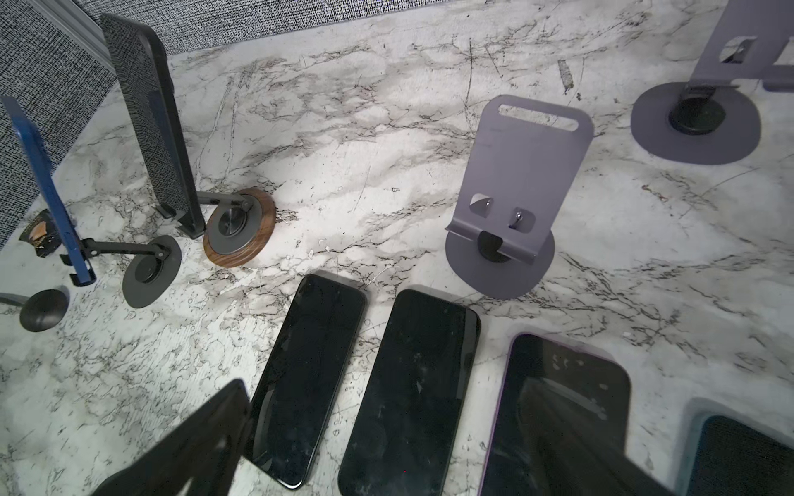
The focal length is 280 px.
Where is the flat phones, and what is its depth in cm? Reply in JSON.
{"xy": [412, 387], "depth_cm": 21.1}
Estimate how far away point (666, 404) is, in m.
0.176
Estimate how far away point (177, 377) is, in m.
0.276
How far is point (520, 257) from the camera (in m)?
0.179
